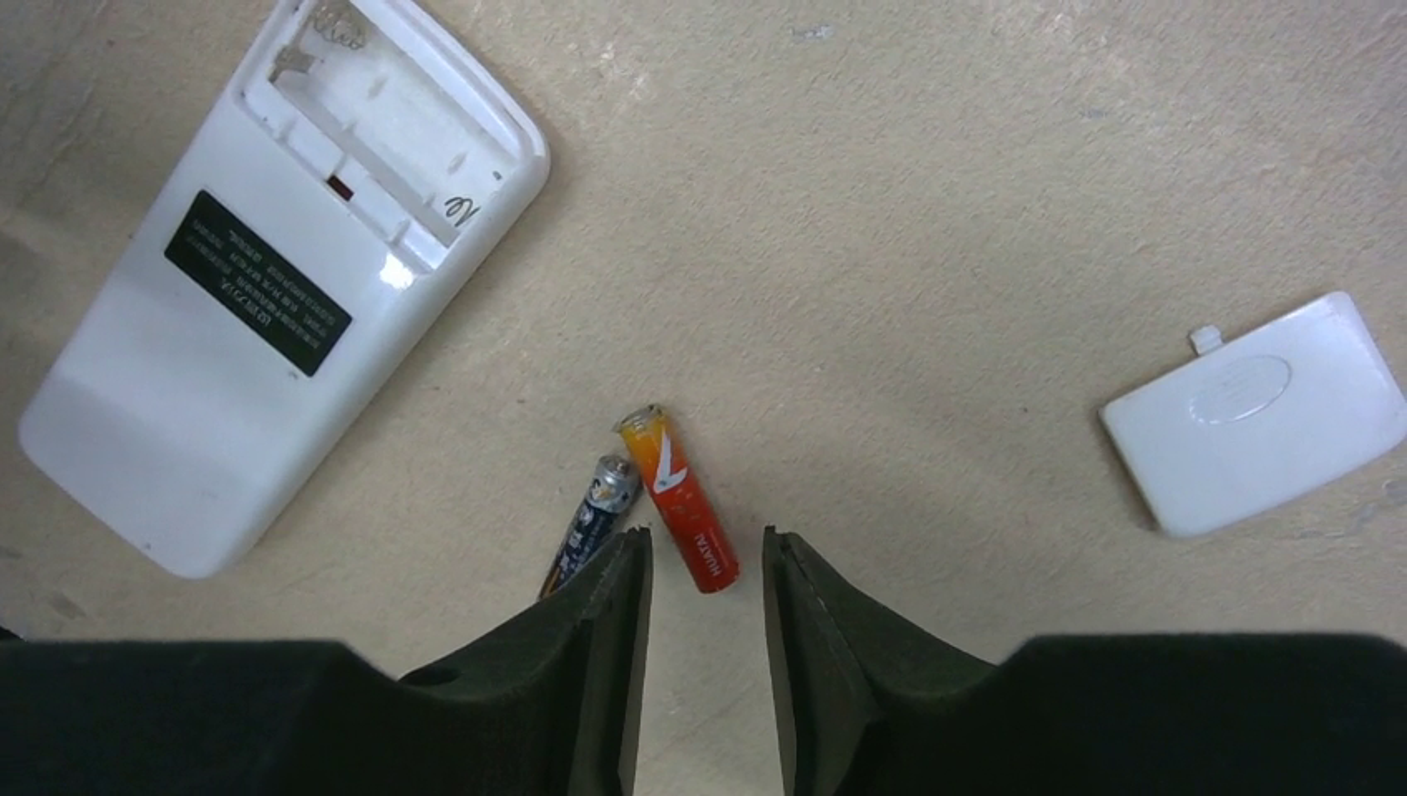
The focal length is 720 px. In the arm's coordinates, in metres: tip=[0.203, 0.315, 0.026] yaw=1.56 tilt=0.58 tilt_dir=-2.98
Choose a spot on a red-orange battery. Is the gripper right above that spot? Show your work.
Red-orange battery: at (647, 430)
Where the gripper would land: (711, 523)
Offset right in the picture ≈ -0.013 m
Offset up in the picture ≈ 0.021 m
Picture right, in the arm's axes = (cos(yaw), sin(yaw)) = (cos(1.56), sin(1.56)) = (0.011, 1.000)
Picture up, in the arm's axes = (-sin(yaw), cos(yaw)) = (-1.000, 0.011)
Move = offset right * picture right + offset up * picture up = -0.013 * (0.011, 1.000) + 0.021 * (-1.000, 0.011) = (-0.021, -0.013) m
New position = tip + move = (0.203, 0.315) + (-0.021, -0.013) = (0.182, 0.302) m
Distance to move = sqrt((-0.021)^2 + (-0.013)^2) = 0.025 m
Lined up (within 0.02 m)? 0.025 >= 0.02, so no
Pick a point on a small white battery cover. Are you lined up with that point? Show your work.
Small white battery cover: at (1276, 413)
Where the gripper would land: (711, 523)
Offset right in the picture ≈ 0.112 m
Offset up in the picture ≈ 0.026 m
Picture right, in the arm's axes = (cos(yaw), sin(yaw)) = (cos(1.56), sin(1.56)) = (0.011, 1.000)
Picture up, in the arm's axes = (-sin(yaw), cos(yaw)) = (-1.000, 0.011)
Move = offset right * picture right + offset up * picture up = 0.112 * (0.011, 1.000) + 0.026 * (-1.000, 0.011) = (-0.025, 0.112) m
New position = tip + move = (0.203, 0.315) + (-0.025, 0.112) = (0.178, 0.427) m
Distance to move = sqrt((-0.025)^2 + 0.112^2) = 0.115 m
Lined up (within 0.02 m)? 0.115 >= 0.02, so no
